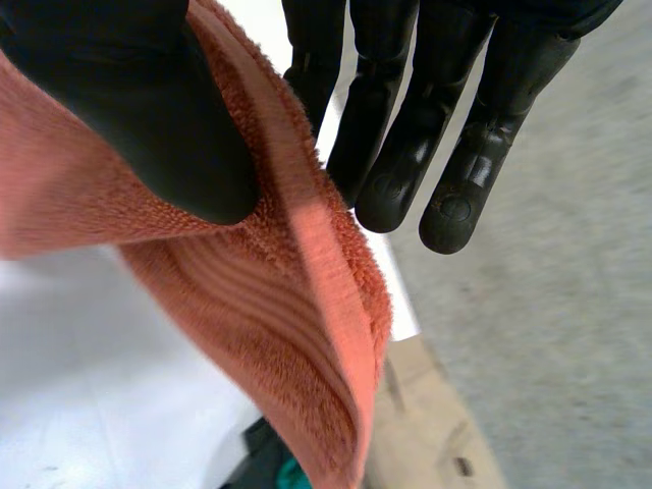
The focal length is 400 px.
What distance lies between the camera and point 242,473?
1.079 ft

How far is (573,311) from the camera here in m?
0.591

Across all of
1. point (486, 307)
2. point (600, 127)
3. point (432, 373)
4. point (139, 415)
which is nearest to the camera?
point (139, 415)

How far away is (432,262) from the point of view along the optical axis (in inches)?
27.41

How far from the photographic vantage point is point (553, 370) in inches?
24.20

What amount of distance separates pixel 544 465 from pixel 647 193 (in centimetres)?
44.6

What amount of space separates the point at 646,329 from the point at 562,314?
100 mm

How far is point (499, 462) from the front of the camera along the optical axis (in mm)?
679

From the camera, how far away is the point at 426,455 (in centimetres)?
32.7

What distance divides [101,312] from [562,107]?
621mm

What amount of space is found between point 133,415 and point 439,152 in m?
0.567

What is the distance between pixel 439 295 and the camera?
0.698m

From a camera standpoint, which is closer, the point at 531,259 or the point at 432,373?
the point at 432,373

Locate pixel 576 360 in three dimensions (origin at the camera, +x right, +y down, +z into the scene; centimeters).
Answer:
(38.0, 17.9, 59.7)

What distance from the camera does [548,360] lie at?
61.7 centimetres

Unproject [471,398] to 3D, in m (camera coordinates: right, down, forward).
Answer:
(0.257, 0.273, 0.691)

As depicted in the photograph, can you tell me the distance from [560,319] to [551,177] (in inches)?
8.38

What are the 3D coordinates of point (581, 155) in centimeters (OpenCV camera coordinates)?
(36.4, -12.1, 55.9)

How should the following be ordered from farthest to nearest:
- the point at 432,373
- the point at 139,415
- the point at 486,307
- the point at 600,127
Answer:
the point at 486,307 → the point at 600,127 → the point at 432,373 → the point at 139,415

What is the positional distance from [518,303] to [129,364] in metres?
0.559

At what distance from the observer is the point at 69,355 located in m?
0.279

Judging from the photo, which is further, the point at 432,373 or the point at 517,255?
the point at 517,255
